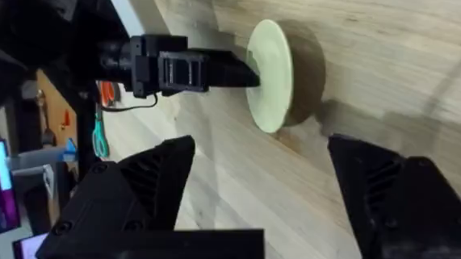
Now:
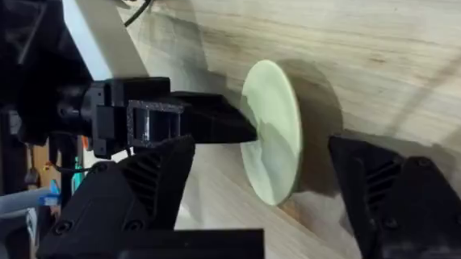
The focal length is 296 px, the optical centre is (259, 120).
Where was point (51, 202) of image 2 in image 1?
[68, 158]
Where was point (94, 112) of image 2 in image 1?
[133, 61]
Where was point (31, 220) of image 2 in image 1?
[49, 177]
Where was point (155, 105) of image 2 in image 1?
[180, 56]
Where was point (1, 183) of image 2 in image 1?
[16, 142]
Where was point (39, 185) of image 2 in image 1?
[54, 144]
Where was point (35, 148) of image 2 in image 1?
[49, 110]
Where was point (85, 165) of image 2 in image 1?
[105, 120]
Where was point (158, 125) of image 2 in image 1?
[183, 72]
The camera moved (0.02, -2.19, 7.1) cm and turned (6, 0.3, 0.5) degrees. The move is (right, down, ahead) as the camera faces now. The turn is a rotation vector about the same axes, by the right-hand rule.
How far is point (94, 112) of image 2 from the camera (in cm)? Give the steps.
Match in image 1: (133, 61)
Lens distortion: small
Without the rotation = (133, 61) rotated by (-6, -0.3, -0.5) degrees = (133, 94)
Parallax in x = 133 - 94 = 39 px
Pixels from centre = 133 - 259 = -126 px
Depth = (focal length * move right - pixels from centre * move ahead) / parallax = (296 * 0.02 - (-126) * 7.1) / 39 = (5.92 - (-894.6)) / 39 = 900.52 / 39 = 23.1 cm
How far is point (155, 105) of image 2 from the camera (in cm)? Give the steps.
Match in image 1: (180, 56)
Lens distortion: small
Without the rotation = (180, 56) rotated by (-6, -0.3, -0.5) degrees = (179, 88)
Parallax in x = 179 - 155 = 24 px
Pixels from centre = 179 - 259 = -80 px
Depth = (focal length * move right - pixels from centre * move ahead) / parallax = (296 * 0.02 - (-80) * 7.1) / 24 = (5.92 - (-568)) / 24 = 573.92 / 24 = 23.9 cm
